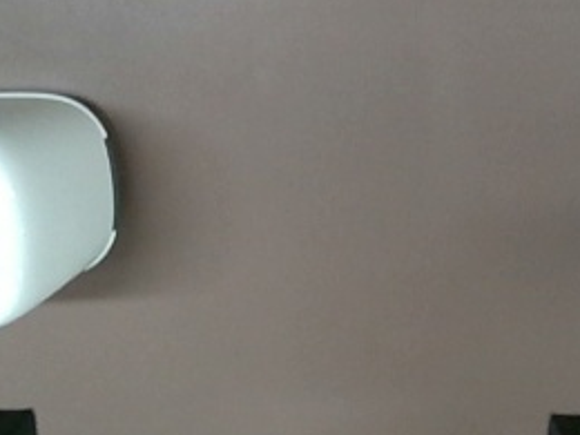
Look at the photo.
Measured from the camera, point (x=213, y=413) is 694 millimeters away.
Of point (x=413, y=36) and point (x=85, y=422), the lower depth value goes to point (x=413, y=36).
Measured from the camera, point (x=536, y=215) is 624 millimeters away.
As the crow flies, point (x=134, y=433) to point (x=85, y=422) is 40 millimeters.
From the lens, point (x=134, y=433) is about 706 millimeters away.
